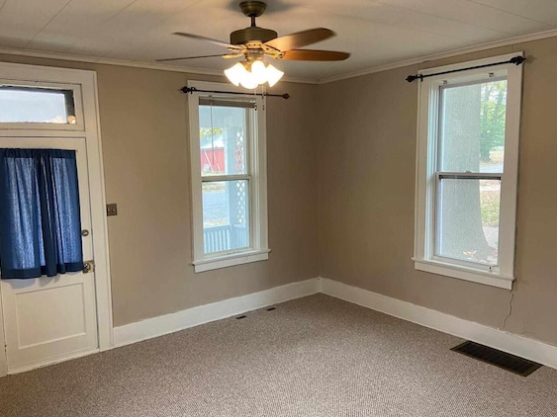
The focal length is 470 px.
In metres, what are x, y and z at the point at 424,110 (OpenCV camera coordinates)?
(1.25, -0.84, 4.04)

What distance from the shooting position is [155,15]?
259cm

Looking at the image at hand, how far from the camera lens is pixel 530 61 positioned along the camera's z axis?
10.9 ft

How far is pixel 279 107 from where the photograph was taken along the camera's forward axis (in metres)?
4.79

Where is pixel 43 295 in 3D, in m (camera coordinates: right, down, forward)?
(-1.81, 0.67, 3.57)

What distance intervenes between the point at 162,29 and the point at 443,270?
2921mm

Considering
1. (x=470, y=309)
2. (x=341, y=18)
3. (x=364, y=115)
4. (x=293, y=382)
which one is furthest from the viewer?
(x=364, y=115)

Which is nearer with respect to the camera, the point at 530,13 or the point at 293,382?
the point at 530,13

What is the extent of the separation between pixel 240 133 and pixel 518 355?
3063 mm

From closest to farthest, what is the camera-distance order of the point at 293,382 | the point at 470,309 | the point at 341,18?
1. the point at 341,18
2. the point at 293,382
3. the point at 470,309

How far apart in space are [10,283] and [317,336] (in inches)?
96.7

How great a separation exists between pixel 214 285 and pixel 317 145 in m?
1.88

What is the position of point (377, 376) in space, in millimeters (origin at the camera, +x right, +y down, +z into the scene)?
(698, 1191, 3304)

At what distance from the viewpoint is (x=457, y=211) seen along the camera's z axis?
3997 millimetres

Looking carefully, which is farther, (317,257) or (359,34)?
(317,257)

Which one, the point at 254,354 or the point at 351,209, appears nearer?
the point at 254,354

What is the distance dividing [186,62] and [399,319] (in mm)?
2997

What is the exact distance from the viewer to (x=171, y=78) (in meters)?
4.06

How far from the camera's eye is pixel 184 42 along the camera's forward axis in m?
3.25

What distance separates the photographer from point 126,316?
3.98m

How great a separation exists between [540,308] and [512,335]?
0.32m

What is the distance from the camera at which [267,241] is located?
190 inches

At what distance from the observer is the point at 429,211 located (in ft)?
13.5
